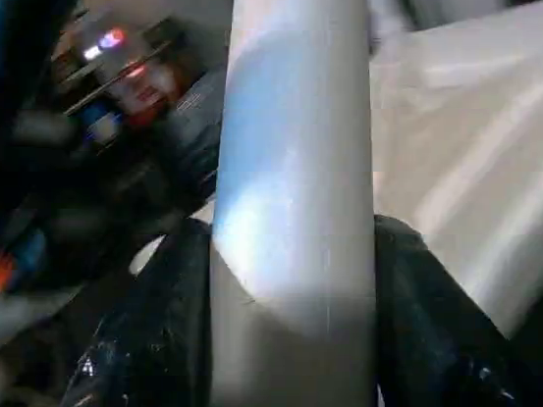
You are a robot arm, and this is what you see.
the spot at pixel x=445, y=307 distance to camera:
7.0 cm.
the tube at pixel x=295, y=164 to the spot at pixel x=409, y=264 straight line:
3.2 cm.
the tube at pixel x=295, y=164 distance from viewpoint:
8.4 cm.
